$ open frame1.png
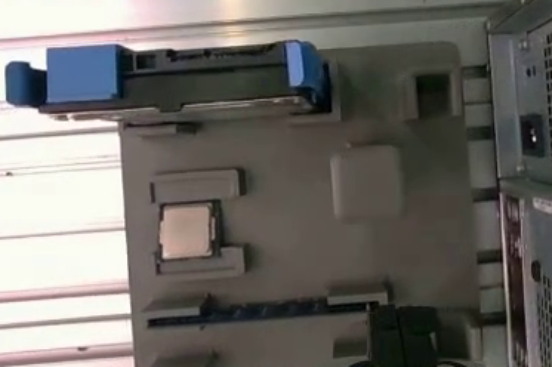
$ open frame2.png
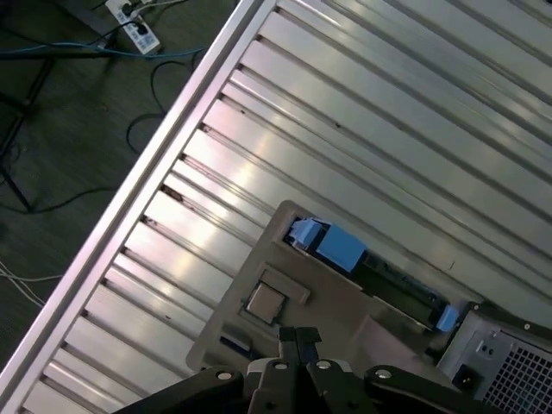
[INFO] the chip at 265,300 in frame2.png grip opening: 3 cm
